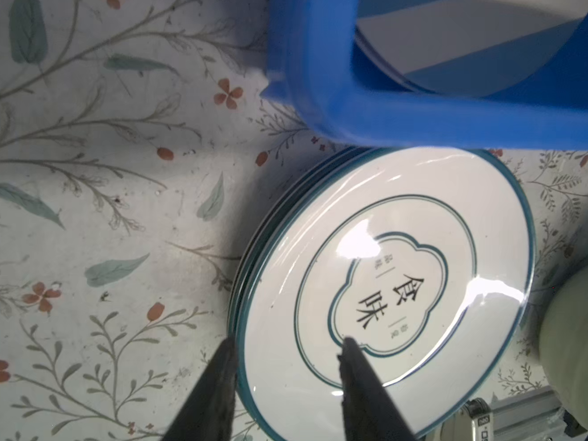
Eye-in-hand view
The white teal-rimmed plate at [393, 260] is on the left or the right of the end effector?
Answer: right
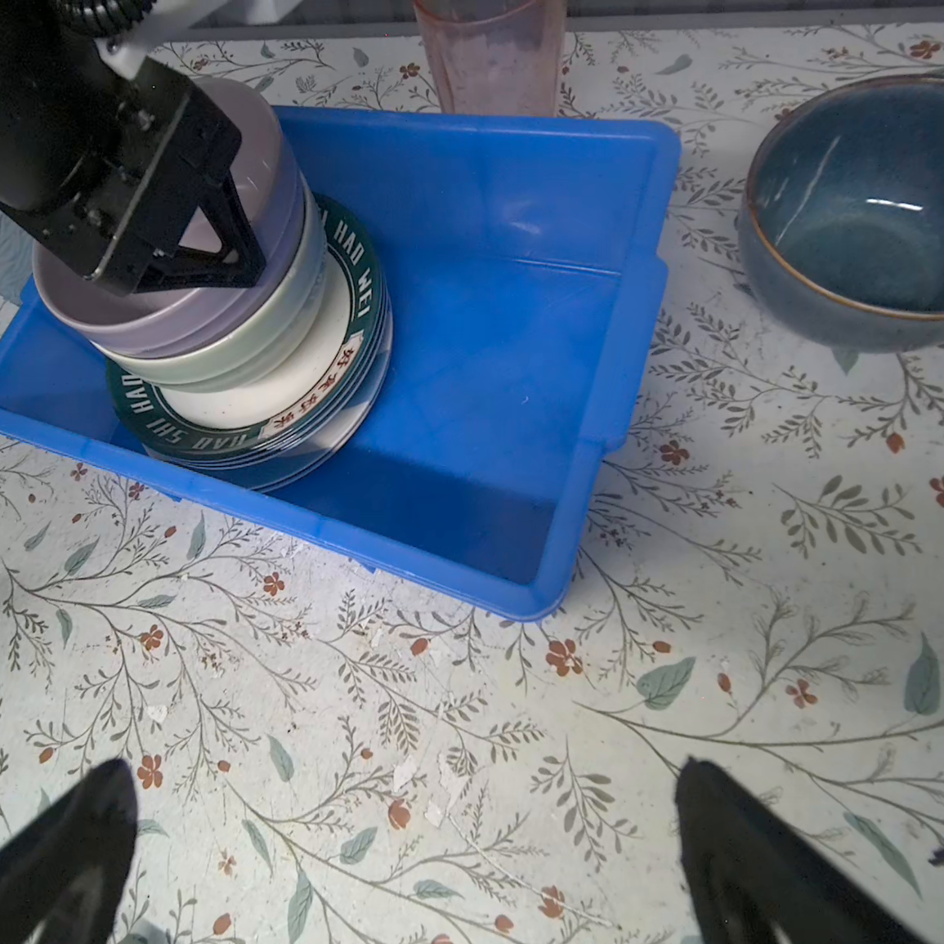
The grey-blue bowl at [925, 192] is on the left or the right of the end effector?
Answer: right
